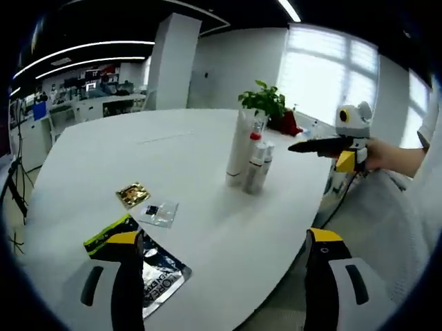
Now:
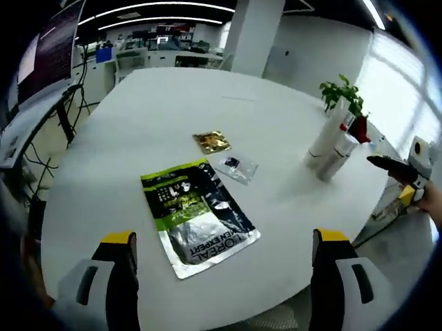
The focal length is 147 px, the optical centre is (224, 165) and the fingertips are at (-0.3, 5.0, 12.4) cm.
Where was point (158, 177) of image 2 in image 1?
[96, 240]
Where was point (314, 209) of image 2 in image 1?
[247, 226]
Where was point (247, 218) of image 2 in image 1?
[176, 258]
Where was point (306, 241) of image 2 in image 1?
[246, 261]
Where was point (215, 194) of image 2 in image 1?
[143, 244]
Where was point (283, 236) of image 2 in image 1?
[218, 264]
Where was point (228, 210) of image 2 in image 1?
[158, 255]
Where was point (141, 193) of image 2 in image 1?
[87, 257]
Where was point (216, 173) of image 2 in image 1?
[139, 225]
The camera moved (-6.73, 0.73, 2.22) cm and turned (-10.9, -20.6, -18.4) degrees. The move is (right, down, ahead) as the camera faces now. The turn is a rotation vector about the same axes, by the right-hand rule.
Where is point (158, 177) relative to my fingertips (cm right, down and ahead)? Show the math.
Same point in image 1: (96, 240)
Lens distortion: too large to triangulate
Depth by eye ≈ 21.1 cm
Right of the camera ≈ -10.2 cm
Down from the camera ≈ 1.8 cm
From the fingertips = (right, down, depth) − fingertips = (-10.2, 1.8, 21.1) − (-0.3, 5.0, 12.4) = (-9.9, -3.2, 8.7) cm
Between the fingers? no
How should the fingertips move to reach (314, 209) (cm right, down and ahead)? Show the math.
Same point in image 1: (247, 226)
Lens distortion: too large to triangulate
Depth by eye ≈ 23.3 cm
Right of the camera ≈ 17.3 cm
Down from the camera ≈ 8.4 cm
From the fingertips = (right, down, depth) − fingertips = (17.3, 8.4, 23.3) − (-0.3, 5.0, 12.4) = (17.6, 3.4, 10.9) cm
Between the fingers? no
